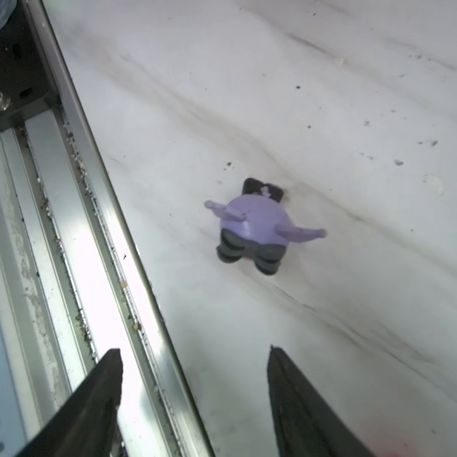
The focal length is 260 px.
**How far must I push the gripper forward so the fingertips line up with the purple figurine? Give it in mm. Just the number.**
40

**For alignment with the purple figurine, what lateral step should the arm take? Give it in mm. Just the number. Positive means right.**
32

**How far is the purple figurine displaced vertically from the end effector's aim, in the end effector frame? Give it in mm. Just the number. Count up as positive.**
28

